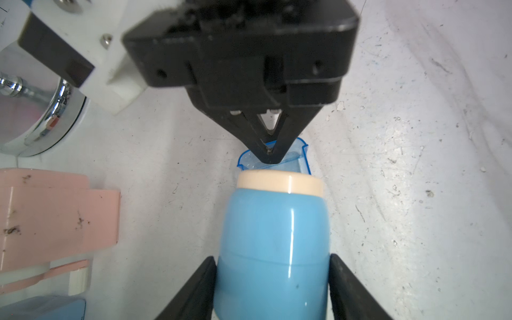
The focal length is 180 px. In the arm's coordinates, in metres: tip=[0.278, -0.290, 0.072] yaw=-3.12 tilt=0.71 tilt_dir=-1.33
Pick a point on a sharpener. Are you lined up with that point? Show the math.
Sharpener: at (274, 235)
Going straight down, the gripper lands at: (265, 262)
Offset right in the picture ≈ 0.008 m
Offset up in the picture ≈ 0.017 m
Picture right, in the arm's axes = (cos(yaw), sin(yaw)) = (cos(-3.12), sin(-3.12)) = (-1.000, -0.022)
Picture up, in the arm's axes = (-sin(yaw), cos(yaw)) = (0.022, -1.000)
Move = offset right × picture right + offset up × picture up = 0.008 × (-1.000, -0.022) + 0.017 × (0.022, -1.000) = (-0.008, -0.017) m
New position = tip + move = (0.278, -0.290) + (-0.008, -0.017) = (0.270, -0.307) m
Length of the move = √((-0.008)² + (-0.017)²) = 0.019 m
Lined up (within 0.02 m)? 0.019 < 0.02, so yes
